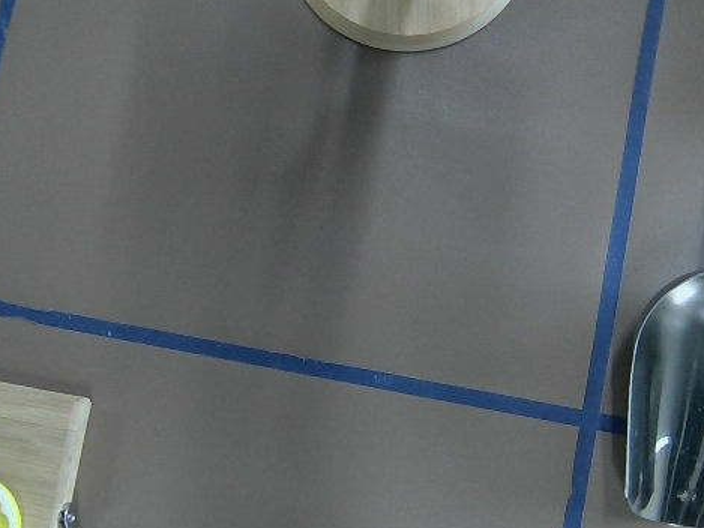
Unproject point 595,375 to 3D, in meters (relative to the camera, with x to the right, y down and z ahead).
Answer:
(0.141, 0.065, 0.407)

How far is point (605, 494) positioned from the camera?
39.7cm

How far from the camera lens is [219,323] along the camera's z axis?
41.3 centimetres

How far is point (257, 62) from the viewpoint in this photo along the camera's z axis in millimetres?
436

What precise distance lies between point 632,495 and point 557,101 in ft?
0.77

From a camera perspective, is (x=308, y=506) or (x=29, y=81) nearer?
(x=308, y=506)

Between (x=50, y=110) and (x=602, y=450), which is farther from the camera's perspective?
(x=50, y=110)

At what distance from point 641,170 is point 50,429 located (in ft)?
1.25

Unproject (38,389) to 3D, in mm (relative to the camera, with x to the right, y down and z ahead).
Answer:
(-189, 75, 408)

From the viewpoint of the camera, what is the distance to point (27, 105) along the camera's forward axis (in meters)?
0.43

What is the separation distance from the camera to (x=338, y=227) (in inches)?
16.56

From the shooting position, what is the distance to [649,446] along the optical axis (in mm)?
381

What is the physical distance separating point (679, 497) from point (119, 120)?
392 millimetres

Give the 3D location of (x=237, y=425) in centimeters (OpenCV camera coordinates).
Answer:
(-6.7, 9.6, 40.4)

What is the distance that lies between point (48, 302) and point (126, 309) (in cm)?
4.9

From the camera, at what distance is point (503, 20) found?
43.8cm

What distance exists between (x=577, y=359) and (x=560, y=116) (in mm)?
146

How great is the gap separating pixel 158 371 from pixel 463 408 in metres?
0.18

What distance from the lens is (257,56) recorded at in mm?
437

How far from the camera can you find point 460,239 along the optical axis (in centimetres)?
41.9

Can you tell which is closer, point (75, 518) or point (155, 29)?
point (75, 518)
